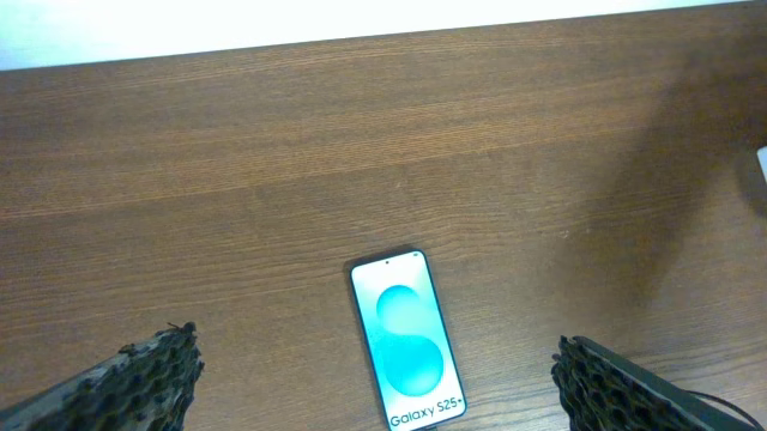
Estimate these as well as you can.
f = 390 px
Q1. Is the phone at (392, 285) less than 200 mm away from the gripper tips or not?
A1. no

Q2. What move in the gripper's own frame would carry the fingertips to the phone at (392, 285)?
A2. 8 mm right, 149 mm down and 233 mm forward

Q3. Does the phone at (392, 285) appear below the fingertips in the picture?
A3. no

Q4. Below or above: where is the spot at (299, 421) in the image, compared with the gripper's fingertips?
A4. below

